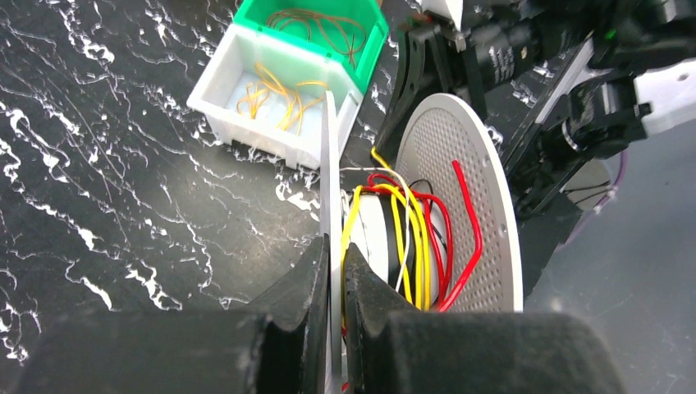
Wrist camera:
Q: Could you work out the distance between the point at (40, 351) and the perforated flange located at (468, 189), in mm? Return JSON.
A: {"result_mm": 155}
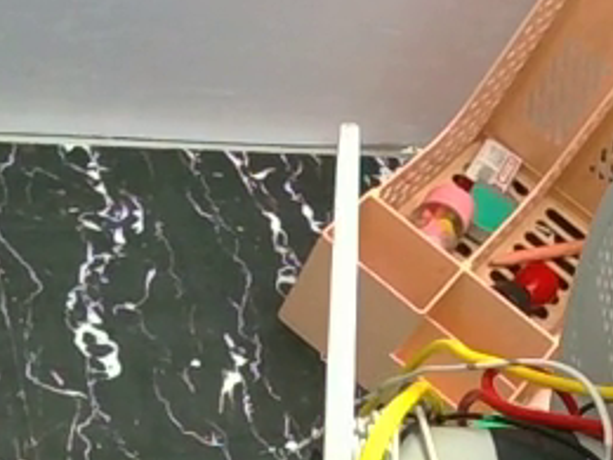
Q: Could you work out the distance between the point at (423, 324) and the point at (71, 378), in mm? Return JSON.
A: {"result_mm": 228}
